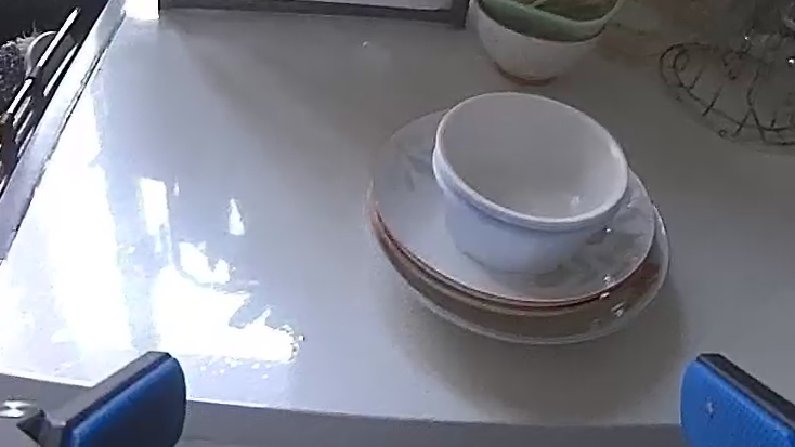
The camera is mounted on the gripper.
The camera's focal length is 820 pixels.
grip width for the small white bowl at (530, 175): 11.7 centimeters
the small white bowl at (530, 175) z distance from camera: 53.6 centimeters
